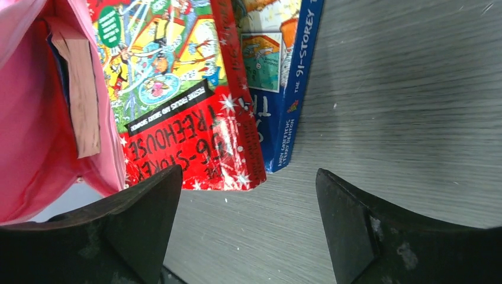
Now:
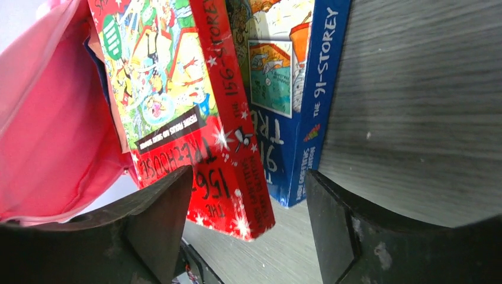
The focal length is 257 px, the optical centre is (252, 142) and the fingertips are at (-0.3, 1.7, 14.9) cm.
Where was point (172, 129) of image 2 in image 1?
[174, 105]
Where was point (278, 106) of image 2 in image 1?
[267, 85]
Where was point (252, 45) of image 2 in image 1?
[245, 37]
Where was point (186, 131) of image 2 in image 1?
[190, 104]
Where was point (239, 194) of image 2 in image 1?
[241, 150]
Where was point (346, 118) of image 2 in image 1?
[317, 95]
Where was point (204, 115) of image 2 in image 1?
[213, 85]
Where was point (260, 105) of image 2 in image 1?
[250, 86]
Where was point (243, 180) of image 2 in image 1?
[244, 139]
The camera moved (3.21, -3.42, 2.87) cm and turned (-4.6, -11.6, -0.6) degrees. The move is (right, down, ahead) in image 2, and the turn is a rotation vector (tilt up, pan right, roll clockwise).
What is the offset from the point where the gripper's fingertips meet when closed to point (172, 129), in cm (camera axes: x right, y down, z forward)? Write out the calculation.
In image 1: (174, 105)
Lens distortion: small
With the camera's turn undone = (174, 105) rotated by (4.6, 11.6, 0.6) degrees = (228, 85)
Disparity in x = 228 − 172 = 56 px
Pixels from centre = 228 − 252 = -24 px
Depth = (focal length × move right − pixels from centre × move ahead) / disparity = (257 × 3.21 − (-24) × 2.87) / 56 = (824.97 − (-68.88)) / 56 = 893.85 / 56 = 16.0 cm
Right of the camera = (x − centre x) × depth / focal length = (172 − 252) × 16.0 / 257 = -5.0 cm
Down from the camera = (y − centre y) × depth / focal length = (129 − 142) × 16.0 / 257 = -0.8 cm
From the fingertips = (right, down, depth) − fingertips = (-5.0, -0.8, 16.0) − (-0.3, 1.7, 14.9) = (-4.7, -2.5, 1.1) cm
Would the fingertips close on that exact spot? no
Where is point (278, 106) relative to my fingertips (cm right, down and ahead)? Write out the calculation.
In image 1: (267, 85)
Lens distortion: small
With the camera's turn undone = (267, 85) rotated by (4.6, 11.6, 0.6) degrees = (322, 61)
Disparity in y = 61 − 106 = -45 px
Pixels from centre = 61 − 142 = -81 px
Depth = (focal length × move down − pixels from centre × move ahead) / disparity = (257 × (-3.42) − (-81) × 2.87) / (-45) = (-878.94 − (-232.47)) / (-45) = -646.47 / (-45) = 14.4 cm
Right of the camera = (x − centre x) × depth / focal length = (278 − 252) × 14.4 / 257 = 1.5 cm
Down from the camera = (y − centre y) × depth / focal length = (106 − 142) × 14.4 / 257 = -2.0 cm
From the fingertips = (right, down, depth) − fingertips = (1.5, -2.0, 14.4) − (-0.3, 1.7, 14.9) = (1.8, -3.7, -0.5) cm
Would the fingertips close on that exact spot? no
